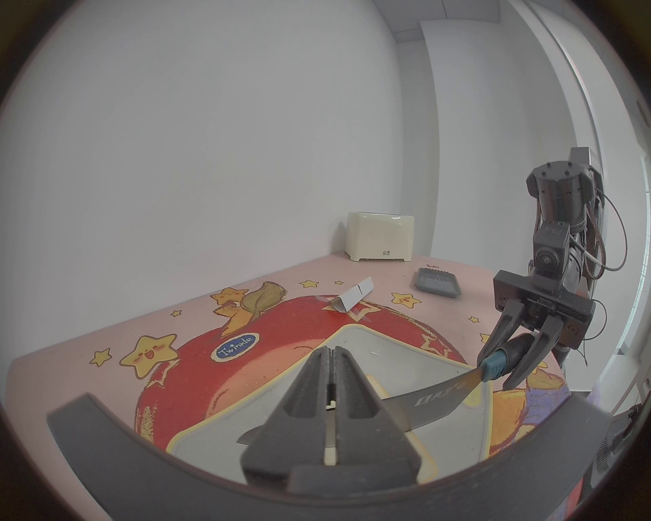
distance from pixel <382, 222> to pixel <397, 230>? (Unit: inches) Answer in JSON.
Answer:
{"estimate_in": 2.3}
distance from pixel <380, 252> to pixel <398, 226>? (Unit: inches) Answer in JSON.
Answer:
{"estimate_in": 4.1}
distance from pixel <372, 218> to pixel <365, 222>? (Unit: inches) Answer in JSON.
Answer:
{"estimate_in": 1.1}
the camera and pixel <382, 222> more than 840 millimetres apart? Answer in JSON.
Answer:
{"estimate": false}
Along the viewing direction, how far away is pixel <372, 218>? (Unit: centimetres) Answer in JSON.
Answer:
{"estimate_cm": 52.7}
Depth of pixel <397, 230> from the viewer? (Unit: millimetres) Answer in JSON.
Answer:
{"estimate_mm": 541}
